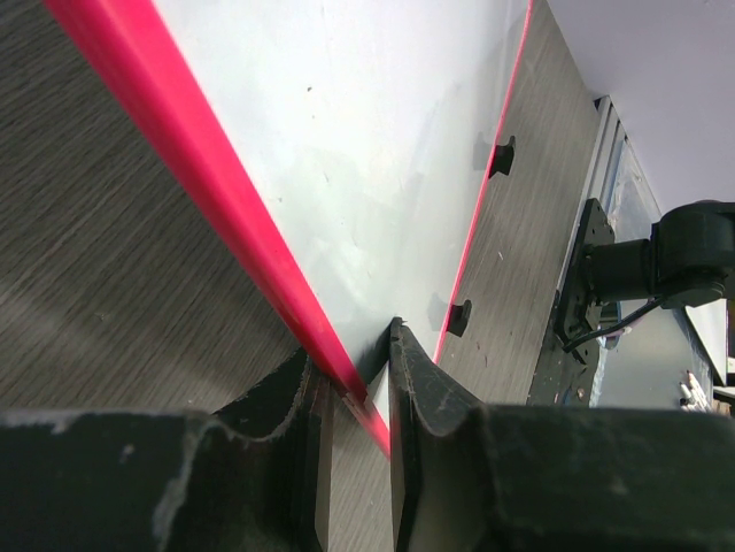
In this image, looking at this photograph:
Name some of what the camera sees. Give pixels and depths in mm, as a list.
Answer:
- whiteboard (368,138): 115 mm

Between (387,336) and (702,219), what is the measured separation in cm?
39.4

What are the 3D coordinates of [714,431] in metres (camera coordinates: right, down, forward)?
(0.026, 0.011, 0.033)

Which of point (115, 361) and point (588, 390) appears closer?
point (115, 361)

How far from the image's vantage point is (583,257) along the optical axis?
1.611 feet

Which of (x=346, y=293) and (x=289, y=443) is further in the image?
(x=346, y=293)

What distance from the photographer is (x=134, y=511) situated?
30 millimetres

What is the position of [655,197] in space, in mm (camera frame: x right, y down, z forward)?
(469, -133, 731)

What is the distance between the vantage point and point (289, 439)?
68 millimetres

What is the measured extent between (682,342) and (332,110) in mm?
853

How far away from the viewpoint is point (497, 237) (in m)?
0.395

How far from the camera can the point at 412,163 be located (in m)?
0.158

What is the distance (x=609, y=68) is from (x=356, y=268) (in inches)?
25.82

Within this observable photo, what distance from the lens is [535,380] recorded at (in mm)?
408

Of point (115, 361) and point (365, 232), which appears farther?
point (115, 361)

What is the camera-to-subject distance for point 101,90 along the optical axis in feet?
0.622

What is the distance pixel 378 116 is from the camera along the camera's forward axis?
12.0cm

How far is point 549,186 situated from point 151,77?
488mm
